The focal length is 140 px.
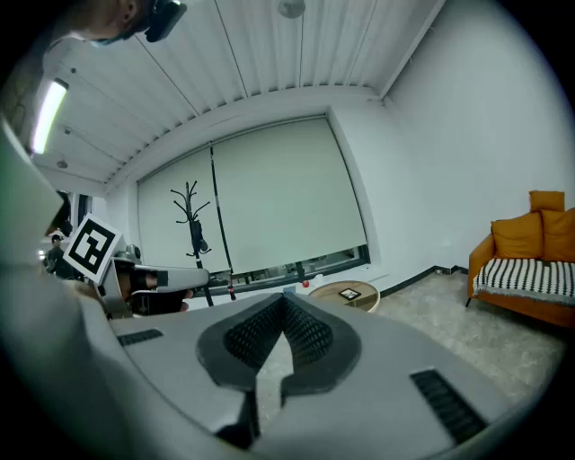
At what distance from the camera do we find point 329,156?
62.86 inches

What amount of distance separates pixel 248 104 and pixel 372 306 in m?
2.51

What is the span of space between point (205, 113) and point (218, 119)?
0.26 meters

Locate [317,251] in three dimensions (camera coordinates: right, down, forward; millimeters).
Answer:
(355, 270, 1553)

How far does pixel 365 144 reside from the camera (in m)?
1.39

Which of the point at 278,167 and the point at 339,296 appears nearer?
the point at 339,296

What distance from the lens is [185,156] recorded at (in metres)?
1.64

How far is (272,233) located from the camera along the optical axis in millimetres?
1575

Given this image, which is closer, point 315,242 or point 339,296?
point 339,296

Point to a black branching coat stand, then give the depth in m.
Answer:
[191,220], 1.092 m

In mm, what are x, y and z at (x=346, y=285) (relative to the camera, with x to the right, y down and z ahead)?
(566, 549, 1187)

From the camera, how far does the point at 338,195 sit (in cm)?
157.4

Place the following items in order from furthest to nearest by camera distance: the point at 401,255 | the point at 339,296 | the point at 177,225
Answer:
the point at 177,225 > the point at 401,255 > the point at 339,296

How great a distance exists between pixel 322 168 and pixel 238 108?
139.0 cm

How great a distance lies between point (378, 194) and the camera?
1361 millimetres

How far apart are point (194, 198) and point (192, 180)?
0.906 feet

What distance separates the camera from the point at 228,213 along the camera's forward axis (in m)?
1.60

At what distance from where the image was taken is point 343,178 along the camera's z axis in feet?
5.19

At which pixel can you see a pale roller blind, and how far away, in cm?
[278,189], 159.4 cm

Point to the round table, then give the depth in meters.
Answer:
[346, 295], 0.938 meters
